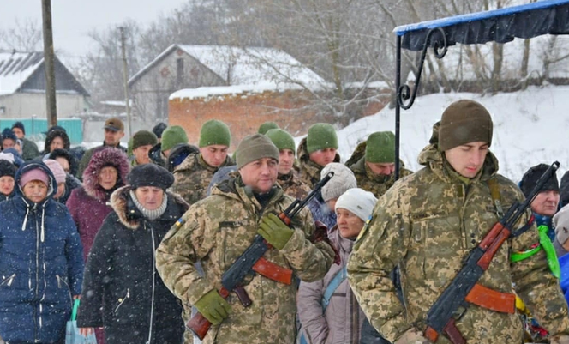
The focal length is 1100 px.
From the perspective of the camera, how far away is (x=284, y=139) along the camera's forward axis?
8.68 m

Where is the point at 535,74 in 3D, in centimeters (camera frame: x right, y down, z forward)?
(645, -251, 2816)

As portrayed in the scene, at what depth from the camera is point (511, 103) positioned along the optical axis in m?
27.7

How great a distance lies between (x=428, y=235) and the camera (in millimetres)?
4692

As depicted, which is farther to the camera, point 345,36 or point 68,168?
point 345,36

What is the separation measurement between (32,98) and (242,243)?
71.2 m

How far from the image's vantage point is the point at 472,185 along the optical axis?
476 centimetres

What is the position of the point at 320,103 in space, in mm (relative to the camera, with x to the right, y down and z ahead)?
(1033, -1944, 31079)

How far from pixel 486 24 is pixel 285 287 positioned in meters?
1.94

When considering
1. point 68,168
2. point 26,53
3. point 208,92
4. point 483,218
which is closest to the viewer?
point 483,218

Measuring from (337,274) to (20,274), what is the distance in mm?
2792

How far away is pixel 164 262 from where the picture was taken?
5.69 m

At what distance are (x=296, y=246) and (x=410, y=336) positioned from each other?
1204 mm

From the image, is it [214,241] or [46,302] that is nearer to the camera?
[214,241]

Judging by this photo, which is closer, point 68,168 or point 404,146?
point 68,168

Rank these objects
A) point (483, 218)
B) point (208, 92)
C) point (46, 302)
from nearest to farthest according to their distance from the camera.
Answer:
point (483, 218)
point (46, 302)
point (208, 92)

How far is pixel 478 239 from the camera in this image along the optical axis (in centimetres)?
465

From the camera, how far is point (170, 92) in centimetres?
6936

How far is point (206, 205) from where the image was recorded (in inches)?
226

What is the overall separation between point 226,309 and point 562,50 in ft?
80.2

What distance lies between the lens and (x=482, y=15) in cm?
626

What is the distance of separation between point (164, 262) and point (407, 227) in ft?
5.00

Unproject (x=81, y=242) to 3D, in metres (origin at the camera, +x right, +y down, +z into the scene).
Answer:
(-1.62, 0.56, 8.75)
